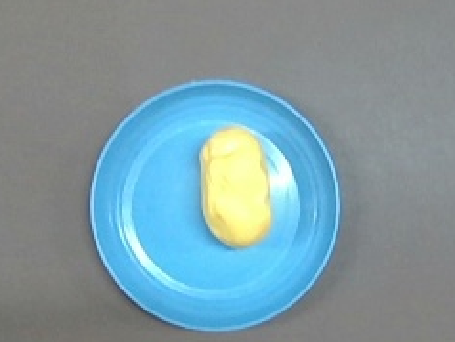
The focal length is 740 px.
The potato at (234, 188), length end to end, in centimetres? about 9.1 centimetres
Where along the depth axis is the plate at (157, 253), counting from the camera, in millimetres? about 603 millimetres
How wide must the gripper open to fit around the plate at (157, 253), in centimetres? about 19.8 centimetres
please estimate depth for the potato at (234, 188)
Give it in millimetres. about 551 millimetres
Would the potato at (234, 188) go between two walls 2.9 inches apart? yes
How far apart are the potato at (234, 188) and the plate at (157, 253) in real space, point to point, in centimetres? about 9.4 centimetres
